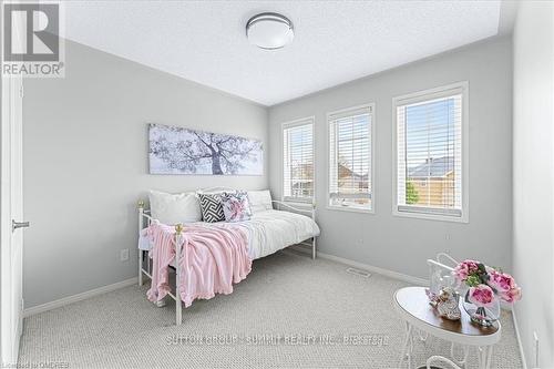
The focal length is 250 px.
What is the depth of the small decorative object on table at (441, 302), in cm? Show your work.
Edges: (427, 295), (459, 295)
Real size ≈ 16.4 cm
Size in pixels = 459 − 427 = 32 px
Depth = focal length × real size ÷ size in pixels = 250 × 16.4 ÷ 32 = 128.1 cm
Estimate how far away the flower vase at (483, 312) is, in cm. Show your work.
Edges: (461, 304), (500, 304)
Real size ≈ 18.3 cm
Size in pixels = 500 − 461 = 39 px
Depth = focal length × real size ÷ size in pixels = 250 × 18.3 ÷ 39 = 117.3 cm
